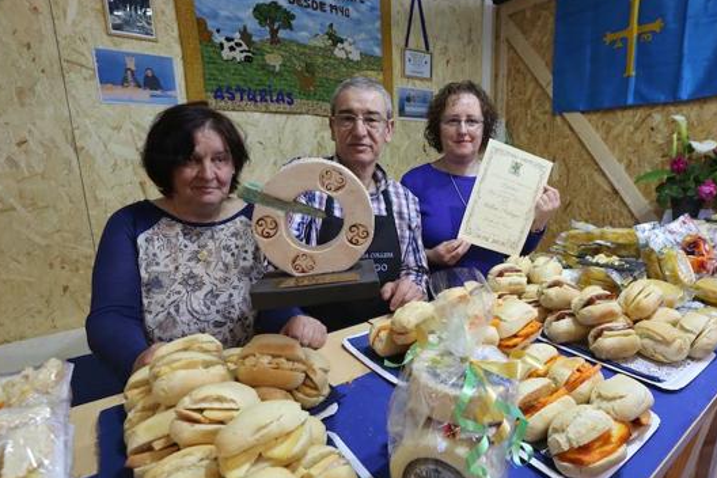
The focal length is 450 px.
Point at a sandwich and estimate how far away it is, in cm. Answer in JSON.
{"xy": [265, 437], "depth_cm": 48.9}
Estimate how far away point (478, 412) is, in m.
0.494
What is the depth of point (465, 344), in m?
0.553
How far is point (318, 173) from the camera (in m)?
0.660
